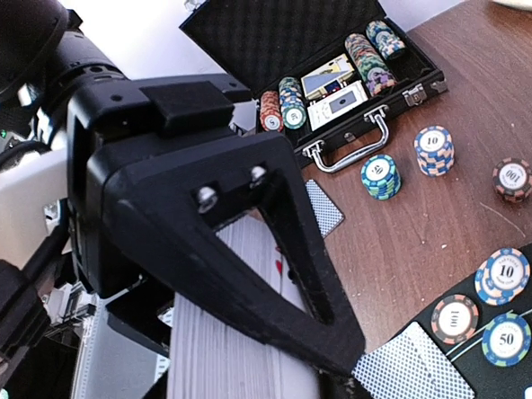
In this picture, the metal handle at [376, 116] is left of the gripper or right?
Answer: right
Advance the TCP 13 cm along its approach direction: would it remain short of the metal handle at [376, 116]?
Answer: yes
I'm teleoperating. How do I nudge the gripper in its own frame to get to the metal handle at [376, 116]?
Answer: 14.7 cm right, 6.0 cm up and 29.2 cm forward
